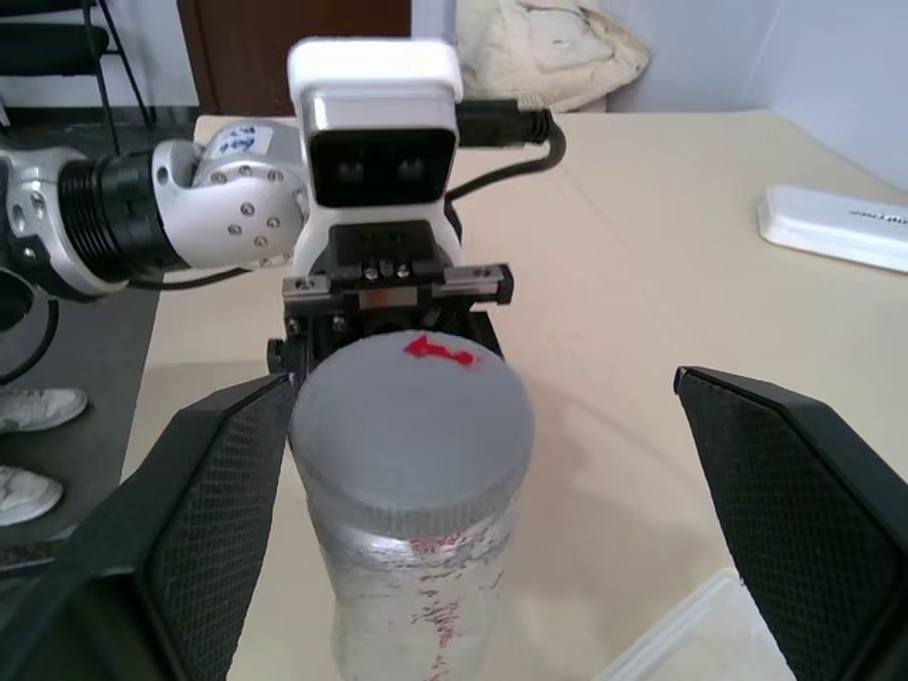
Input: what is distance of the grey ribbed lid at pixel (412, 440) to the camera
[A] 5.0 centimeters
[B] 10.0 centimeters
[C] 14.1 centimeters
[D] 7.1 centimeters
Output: B
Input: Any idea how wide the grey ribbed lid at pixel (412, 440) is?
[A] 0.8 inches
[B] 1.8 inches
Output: B
